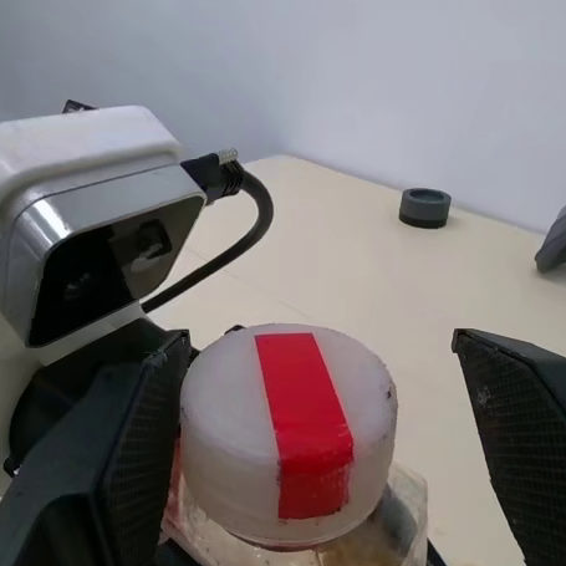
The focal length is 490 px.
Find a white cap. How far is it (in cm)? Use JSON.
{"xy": [291, 404], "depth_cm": 8.4}
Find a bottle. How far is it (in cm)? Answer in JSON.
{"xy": [291, 503], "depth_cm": 8.1}
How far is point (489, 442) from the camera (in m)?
0.089
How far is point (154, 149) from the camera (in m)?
0.114
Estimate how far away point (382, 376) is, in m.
0.092
